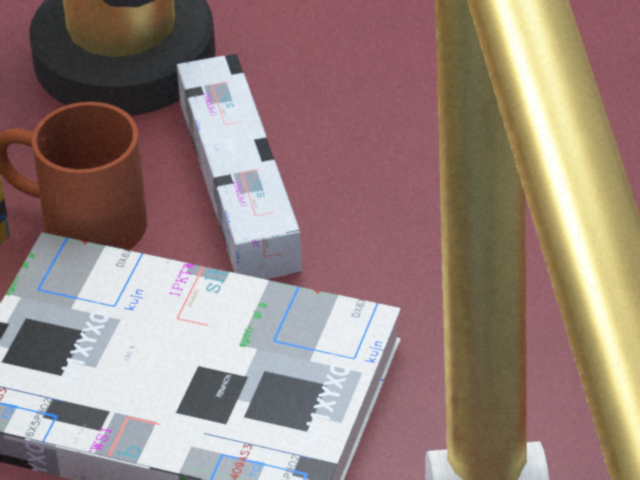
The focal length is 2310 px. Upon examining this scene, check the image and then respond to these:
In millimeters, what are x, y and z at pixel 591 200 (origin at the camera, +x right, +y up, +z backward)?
(110, 16, -937)

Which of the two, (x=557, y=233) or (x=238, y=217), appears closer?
(x=557, y=233)

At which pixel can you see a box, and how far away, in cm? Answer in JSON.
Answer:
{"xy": [239, 169], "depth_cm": 152.4}

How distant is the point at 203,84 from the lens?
5.204 feet

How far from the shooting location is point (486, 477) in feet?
3.959

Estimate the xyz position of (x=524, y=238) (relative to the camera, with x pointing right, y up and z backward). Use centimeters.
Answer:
(10.2, 0.1, -115.3)

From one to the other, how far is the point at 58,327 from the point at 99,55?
0.256 meters

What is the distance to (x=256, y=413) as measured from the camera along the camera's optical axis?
1.383 metres

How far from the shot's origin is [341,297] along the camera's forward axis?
4.759 feet

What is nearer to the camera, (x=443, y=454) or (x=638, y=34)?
(x=443, y=454)

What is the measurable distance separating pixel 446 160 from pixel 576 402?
33.9 centimetres

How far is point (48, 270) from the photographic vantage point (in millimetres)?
1474

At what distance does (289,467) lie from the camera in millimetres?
1352

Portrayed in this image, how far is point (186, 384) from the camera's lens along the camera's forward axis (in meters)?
1.401

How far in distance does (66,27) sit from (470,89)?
0.601 m

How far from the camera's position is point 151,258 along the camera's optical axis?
148.0 cm

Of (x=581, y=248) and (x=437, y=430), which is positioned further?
(x=437, y=430)

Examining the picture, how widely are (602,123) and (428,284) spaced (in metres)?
0.538
